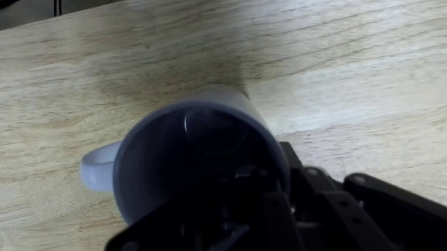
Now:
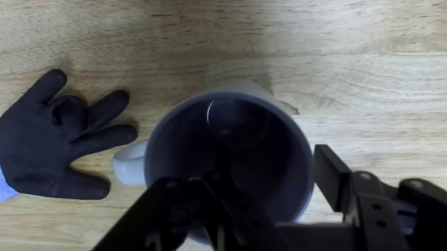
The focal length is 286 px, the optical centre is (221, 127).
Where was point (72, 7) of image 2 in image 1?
hidden
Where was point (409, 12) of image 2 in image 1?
out of view
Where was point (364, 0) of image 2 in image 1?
[444, 117]
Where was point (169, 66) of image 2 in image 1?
hidden
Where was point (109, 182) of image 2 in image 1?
out of view
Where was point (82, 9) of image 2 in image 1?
hidden
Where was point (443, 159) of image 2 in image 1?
out of view
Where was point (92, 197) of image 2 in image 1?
out of view
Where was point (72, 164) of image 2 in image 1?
out of view
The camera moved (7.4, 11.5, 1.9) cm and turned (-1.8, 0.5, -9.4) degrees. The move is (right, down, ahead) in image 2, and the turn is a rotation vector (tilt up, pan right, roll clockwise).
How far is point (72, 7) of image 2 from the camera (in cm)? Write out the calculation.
Same point in image 1: hidden, so can't triangulate
Estimated depth ≈ 25.1 cm
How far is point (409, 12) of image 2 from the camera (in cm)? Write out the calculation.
Same point in image 1: out of view, so can't triangulate
Estimated depth ≈ 22.5 cm
